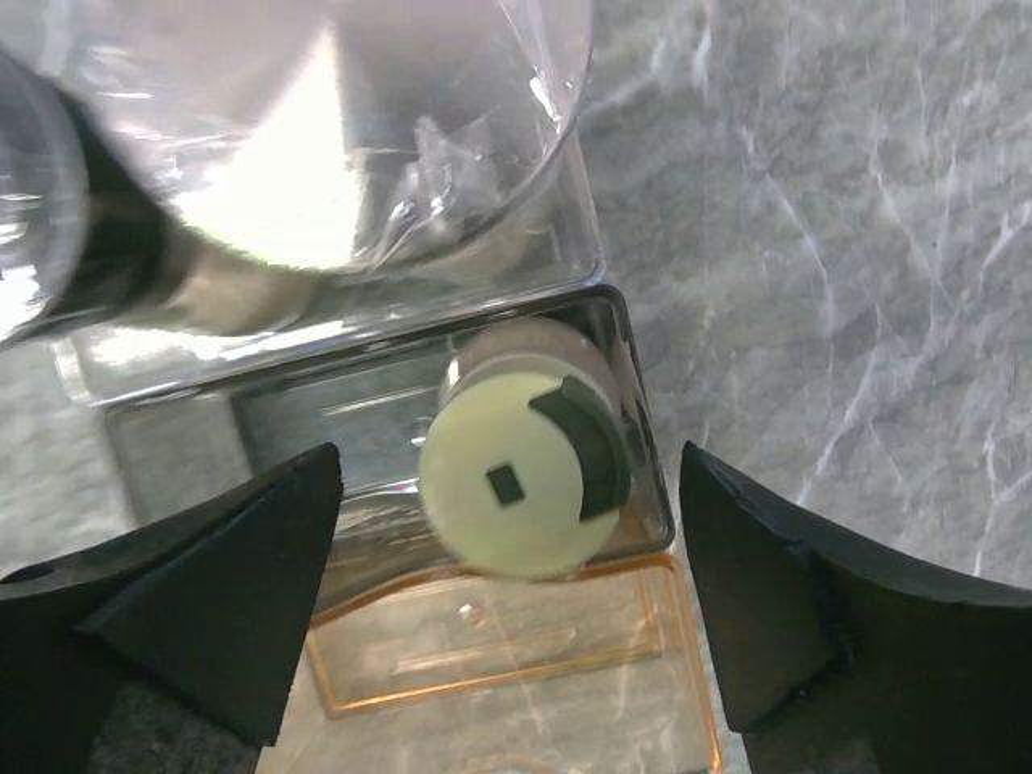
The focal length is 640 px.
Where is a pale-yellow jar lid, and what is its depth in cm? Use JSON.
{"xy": [515, 481], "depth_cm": 13.9}
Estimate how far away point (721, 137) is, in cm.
23.1
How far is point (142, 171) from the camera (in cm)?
8.5
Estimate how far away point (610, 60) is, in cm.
22.8
